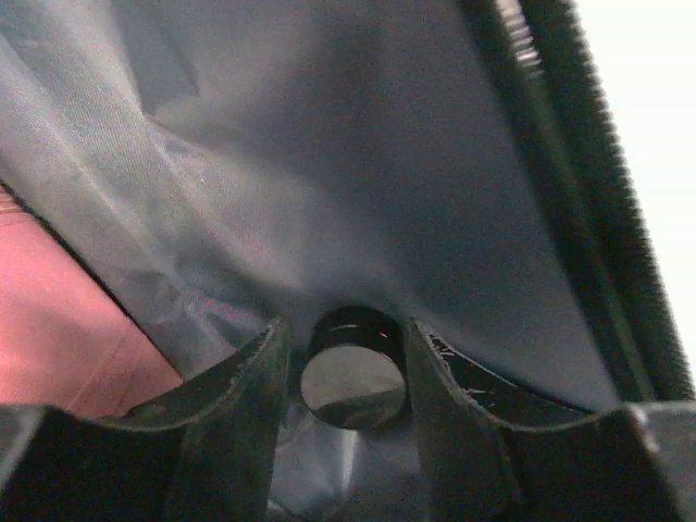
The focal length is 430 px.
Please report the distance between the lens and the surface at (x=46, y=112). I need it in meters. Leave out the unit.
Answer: 0.147
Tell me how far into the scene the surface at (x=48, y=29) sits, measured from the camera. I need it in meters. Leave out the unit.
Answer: 0.144
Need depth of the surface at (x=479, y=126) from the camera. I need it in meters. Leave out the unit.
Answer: 0.157
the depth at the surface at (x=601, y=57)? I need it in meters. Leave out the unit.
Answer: 0.165
